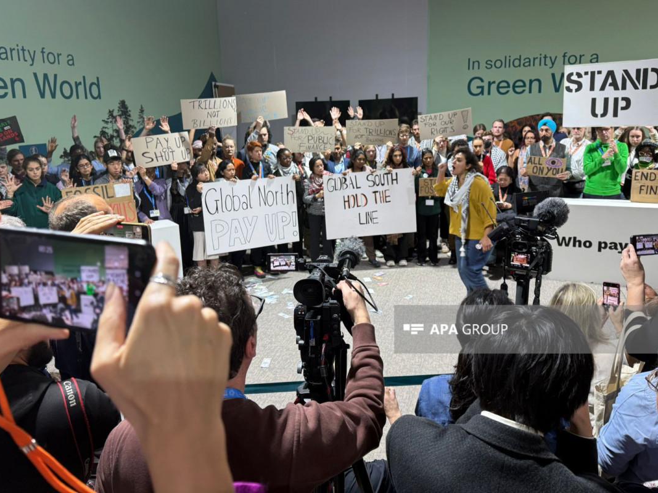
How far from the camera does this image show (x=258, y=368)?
14.7 ft

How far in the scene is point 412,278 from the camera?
6.99 m

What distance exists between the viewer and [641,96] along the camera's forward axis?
572 centimetres

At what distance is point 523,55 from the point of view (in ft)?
37.3

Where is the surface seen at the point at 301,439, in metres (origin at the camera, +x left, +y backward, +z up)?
(0.06, -1.26, -0.45)

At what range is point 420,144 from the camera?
361 inches

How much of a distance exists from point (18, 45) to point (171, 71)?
3.97 m

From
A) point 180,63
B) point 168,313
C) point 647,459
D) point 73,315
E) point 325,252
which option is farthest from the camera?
point 180,63

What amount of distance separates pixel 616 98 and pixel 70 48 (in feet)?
23.8

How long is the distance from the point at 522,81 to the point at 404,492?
37.9 feet

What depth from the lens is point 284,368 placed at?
175 inches

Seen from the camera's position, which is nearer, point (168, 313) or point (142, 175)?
point (168, 313)

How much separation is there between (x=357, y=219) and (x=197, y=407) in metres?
6.72

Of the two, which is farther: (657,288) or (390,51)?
(390,51)

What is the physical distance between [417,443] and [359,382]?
0.78 feet

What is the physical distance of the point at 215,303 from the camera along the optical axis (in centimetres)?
143

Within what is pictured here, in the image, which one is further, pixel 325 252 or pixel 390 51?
pixel 390 51

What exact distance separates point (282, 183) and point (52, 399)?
576 cm

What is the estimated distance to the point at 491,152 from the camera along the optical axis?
815cm

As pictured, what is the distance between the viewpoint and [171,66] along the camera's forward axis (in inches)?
421

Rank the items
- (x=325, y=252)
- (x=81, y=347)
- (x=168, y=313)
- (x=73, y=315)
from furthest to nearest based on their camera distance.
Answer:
(x=325, y=252), (x=81, y=347), (x=73, y=315), (x=168, y=313)

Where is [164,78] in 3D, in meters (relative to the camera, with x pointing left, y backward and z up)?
(3.16, -10.45, 3.23)

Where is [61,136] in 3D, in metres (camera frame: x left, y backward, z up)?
(3.79, -7.68, 1.56)
